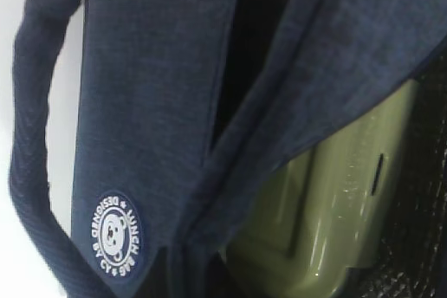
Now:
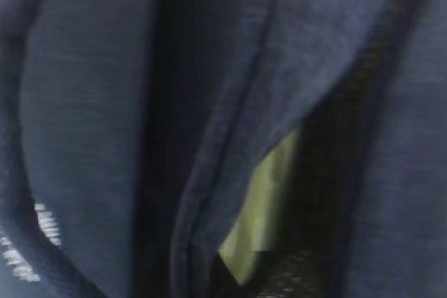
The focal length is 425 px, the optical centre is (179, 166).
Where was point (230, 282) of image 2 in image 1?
on the gripper
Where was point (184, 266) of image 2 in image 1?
on the gripper
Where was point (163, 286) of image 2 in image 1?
on the gripper
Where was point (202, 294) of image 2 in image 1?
on the gripper
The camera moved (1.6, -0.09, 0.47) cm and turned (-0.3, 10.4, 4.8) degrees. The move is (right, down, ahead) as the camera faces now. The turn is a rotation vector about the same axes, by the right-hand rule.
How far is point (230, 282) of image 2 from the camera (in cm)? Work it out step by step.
Same point in image 1: it moves with the camera, so can't triangulate
Depth ≈ 9.8 cm
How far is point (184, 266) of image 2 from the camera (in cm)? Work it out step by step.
Same point in image 1: it moves with the camera, so can't triangulate
Depth ≈ 10.3 cm
